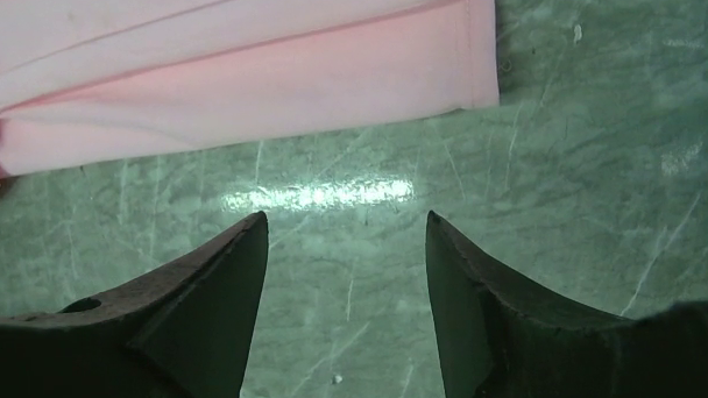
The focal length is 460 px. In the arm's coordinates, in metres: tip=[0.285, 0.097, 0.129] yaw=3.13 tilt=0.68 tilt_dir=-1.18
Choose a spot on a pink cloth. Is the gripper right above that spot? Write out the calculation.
Pink cloth: pixel (156, 22)
Spot straight below the gripper: (418, 149)
Gap right in the picture ≈ -0.166 m
Gap up in the picture ≈ 0.073 m
Picture right, in the arm's axes = (cos(yaw), sin(yaw)) = (cos(3.13), sin(3.13)) = (-1.000, 0.012)
Picture up, in the arm's axes = (-sin(yaw), cos(yaw)) = (-0.012, -1.000)
Move = gap right × picture right + gap up × picture up = -0.166 × (-1.000, 0.012) + 0.073 × (-0.012, -1.000) = (0.165, -0.075) m
New position = tip + move = (0.285, 0.097) + (0.165, -0.075) = (0.450, 0.022) m
Length of the move = √(0.165² + (-0.075)²) = 0.181 m
Lined up (within 0.02 m)? 0.181 ≥ 0.02, so no
